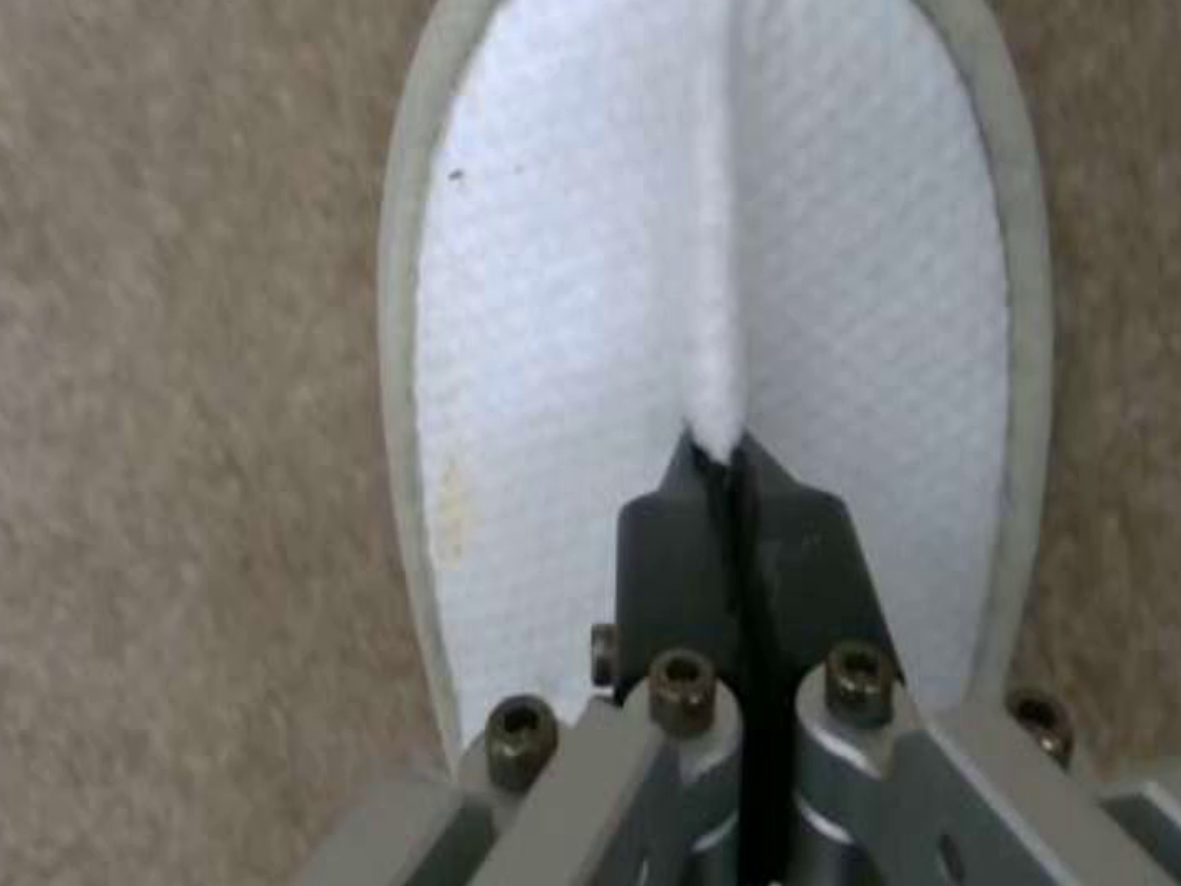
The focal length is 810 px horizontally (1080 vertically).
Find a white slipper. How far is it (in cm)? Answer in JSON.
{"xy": [711, 179], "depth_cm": 13.0}
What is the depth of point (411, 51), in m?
0.15
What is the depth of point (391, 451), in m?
0.16
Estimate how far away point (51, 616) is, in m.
0.19
